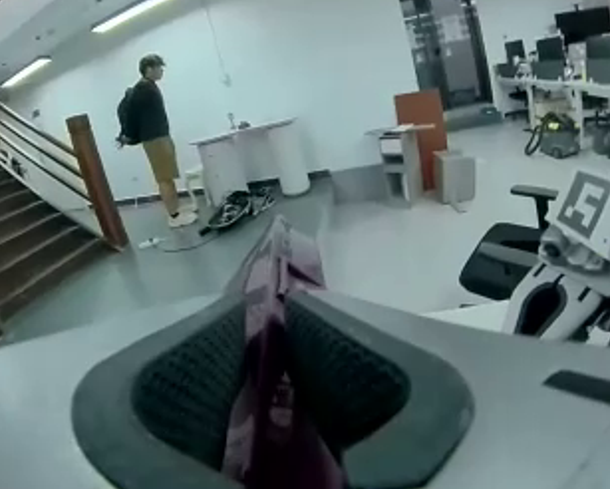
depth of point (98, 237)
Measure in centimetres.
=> 240.6
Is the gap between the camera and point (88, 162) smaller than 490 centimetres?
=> yes
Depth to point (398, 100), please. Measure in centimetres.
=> 262.8
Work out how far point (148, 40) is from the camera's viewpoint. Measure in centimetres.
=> 256.7
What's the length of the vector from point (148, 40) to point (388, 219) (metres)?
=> 3.258
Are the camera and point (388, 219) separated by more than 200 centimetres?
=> yes
